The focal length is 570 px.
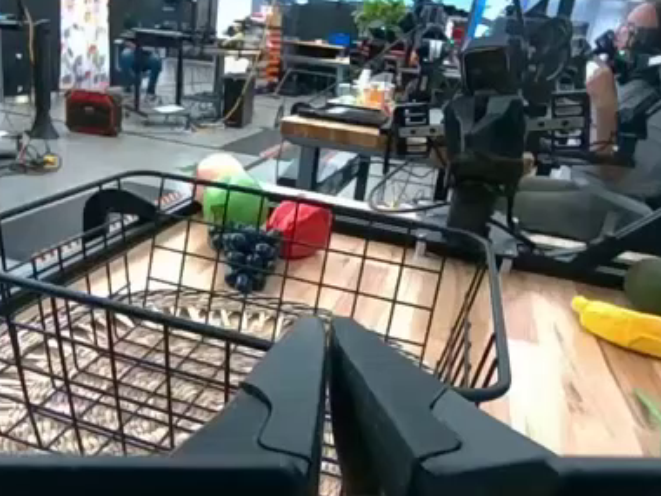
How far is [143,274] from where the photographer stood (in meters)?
0.582

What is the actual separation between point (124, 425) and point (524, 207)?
23.48 inches

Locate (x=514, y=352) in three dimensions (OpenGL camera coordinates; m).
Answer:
(0.169, -0.097, -0.538)

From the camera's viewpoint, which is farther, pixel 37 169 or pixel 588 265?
pixel 37 169

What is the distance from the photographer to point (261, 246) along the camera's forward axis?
0.596 m

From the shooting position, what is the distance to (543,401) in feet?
1.535

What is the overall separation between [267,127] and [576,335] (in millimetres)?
5489

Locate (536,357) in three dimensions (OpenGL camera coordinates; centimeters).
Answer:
(18.8, -10.0, -53.3)

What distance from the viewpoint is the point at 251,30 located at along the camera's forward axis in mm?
5357

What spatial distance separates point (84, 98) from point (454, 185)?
205.42 inches

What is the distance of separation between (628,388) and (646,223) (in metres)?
0.290

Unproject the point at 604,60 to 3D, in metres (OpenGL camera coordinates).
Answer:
(0.288, 0.199, -0.617)

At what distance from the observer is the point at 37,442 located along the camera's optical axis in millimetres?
327

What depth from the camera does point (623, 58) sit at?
623 mm

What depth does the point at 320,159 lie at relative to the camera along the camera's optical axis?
2.106m

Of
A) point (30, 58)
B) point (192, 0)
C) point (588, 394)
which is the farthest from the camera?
point (192, 0)

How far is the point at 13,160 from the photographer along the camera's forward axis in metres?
3.932

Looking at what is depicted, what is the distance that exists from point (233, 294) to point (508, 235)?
0.396 meters

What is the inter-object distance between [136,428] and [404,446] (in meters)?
0.336

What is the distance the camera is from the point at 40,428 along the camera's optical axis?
34.0cm

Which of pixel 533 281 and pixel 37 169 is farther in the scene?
pixel 37 169

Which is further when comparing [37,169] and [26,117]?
[26,117]

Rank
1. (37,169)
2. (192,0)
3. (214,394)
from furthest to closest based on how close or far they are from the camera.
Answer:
1. (192,0)
2. (37,169)
3. (214,394)
